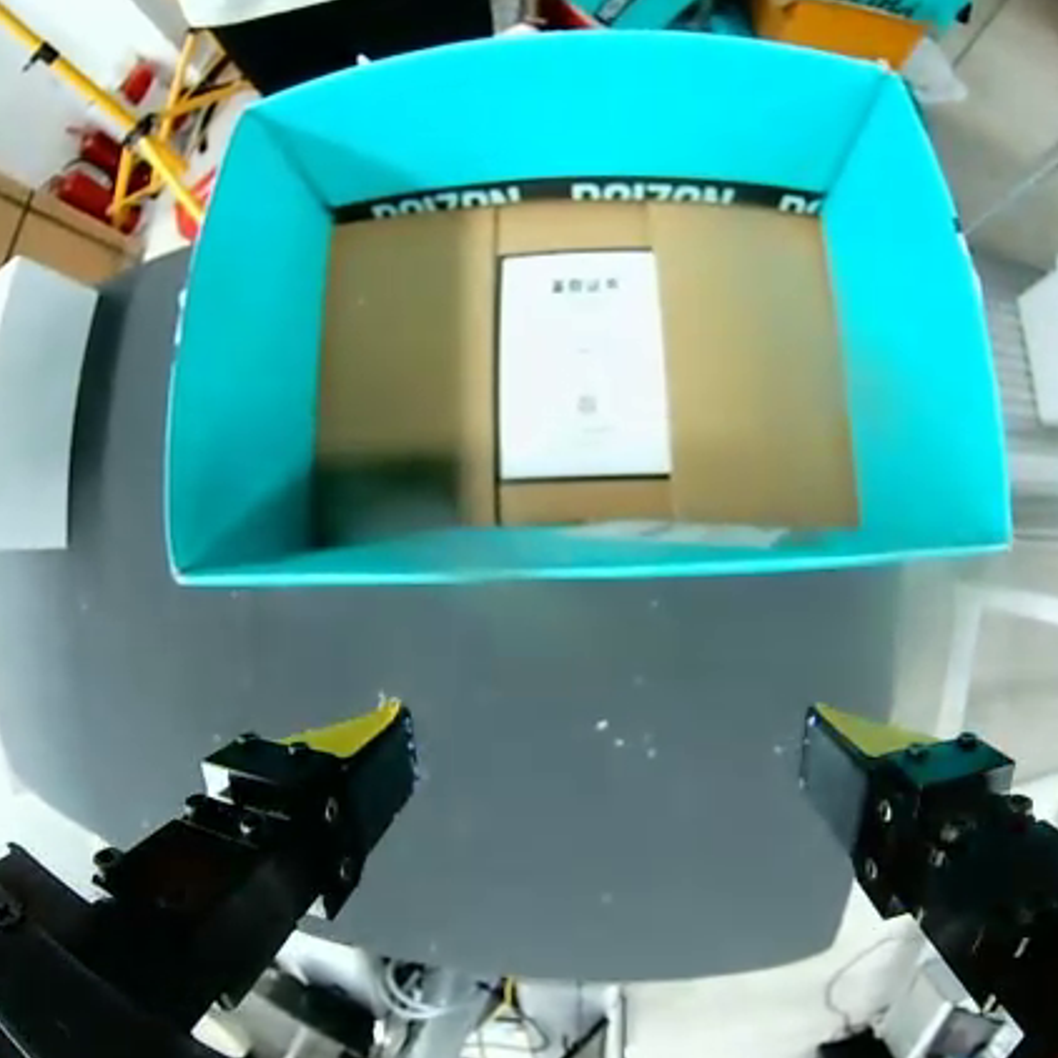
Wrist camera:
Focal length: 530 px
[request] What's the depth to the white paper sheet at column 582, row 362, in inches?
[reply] I'd say 13.6 inches.
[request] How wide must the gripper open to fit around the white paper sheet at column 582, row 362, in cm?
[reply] About 11.4 centimeters, judging by the image.
